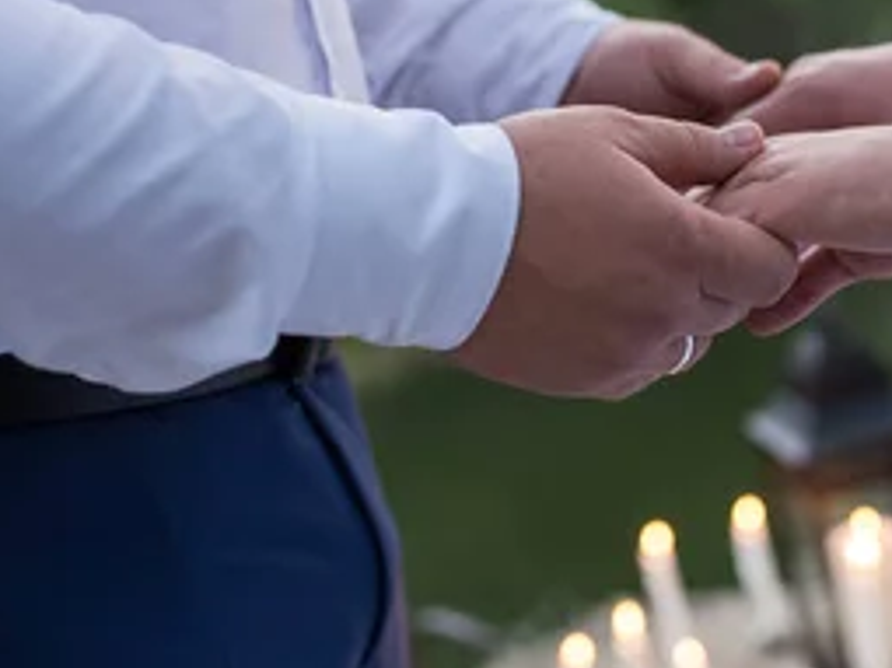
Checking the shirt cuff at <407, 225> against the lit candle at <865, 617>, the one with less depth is the shirt cuff.
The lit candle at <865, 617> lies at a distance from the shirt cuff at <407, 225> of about 144 centimetres.
